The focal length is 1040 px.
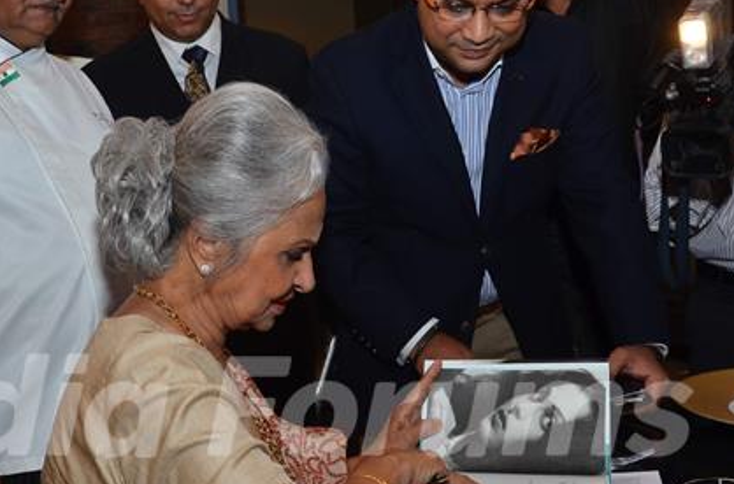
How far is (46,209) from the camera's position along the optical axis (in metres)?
1.66

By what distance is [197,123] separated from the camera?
120 cm

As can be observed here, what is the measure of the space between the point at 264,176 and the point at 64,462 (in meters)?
0.40

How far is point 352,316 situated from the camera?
1825 millimetres

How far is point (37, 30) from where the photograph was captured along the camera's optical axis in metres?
1.73

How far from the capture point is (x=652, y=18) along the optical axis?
8.87 feet

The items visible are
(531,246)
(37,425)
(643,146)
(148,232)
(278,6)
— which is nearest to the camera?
(148,232)

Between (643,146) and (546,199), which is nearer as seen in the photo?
(546,199)

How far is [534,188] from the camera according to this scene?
6.52 ft

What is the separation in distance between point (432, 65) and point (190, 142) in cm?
83

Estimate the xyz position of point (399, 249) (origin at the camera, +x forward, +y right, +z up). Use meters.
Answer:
(1.96, 0.06, -0.01)

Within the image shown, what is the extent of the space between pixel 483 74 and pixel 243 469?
1.11m

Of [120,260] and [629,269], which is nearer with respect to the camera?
[120,260]

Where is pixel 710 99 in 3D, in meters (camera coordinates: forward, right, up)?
(1.75, 0.55, 0.23)

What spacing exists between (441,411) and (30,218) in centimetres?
75

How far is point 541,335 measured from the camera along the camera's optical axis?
2.03 meters

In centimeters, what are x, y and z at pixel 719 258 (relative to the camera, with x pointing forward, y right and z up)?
(219, 71, -3)

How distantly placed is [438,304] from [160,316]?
82 cm

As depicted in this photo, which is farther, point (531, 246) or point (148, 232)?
point (531, 246)

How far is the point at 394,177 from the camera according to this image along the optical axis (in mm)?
1928

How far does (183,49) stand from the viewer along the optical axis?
267cm

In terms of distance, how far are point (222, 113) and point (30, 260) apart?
2.01 feet

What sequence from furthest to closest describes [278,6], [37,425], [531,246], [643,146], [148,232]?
1. [278,6]
2. [643,146]
3. [531,246]
4. [37,425]
5. [148,232]
